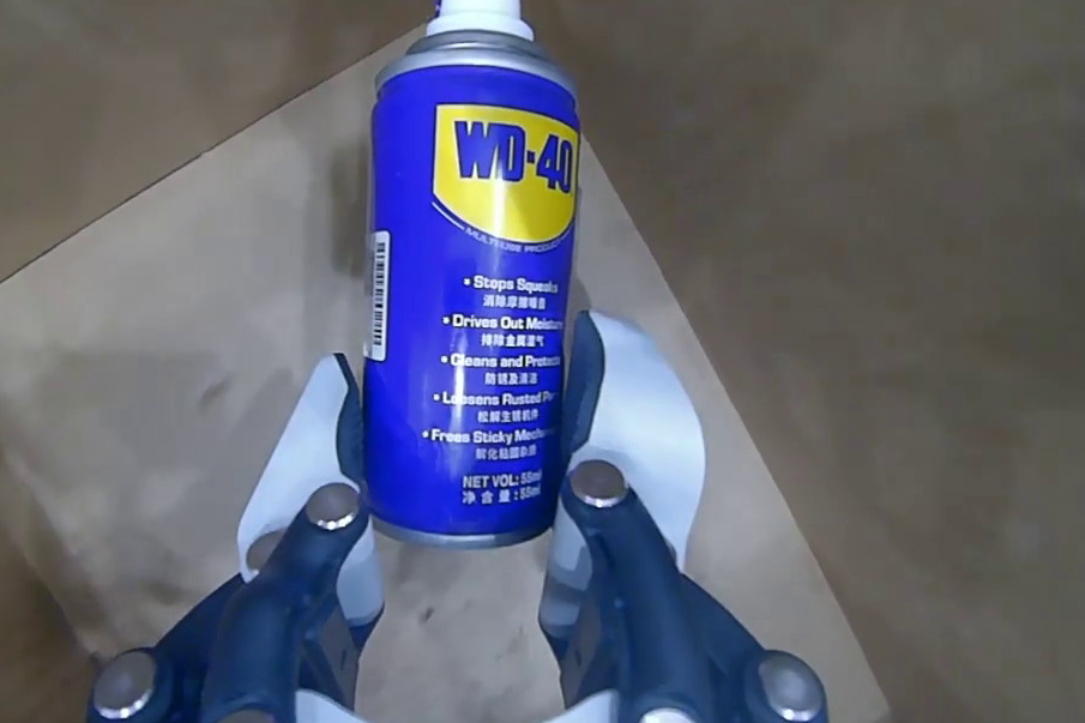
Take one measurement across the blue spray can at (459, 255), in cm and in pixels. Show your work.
Actual span ≈ 3.8 cm
Opposite edges: (369, 252), (571, 259)
Span in the image = sqrt((571 - 369)^2 + (259 - 252)^2) = 202 px
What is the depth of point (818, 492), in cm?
16.6
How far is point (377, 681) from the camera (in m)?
0.18
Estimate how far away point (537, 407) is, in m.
0.11
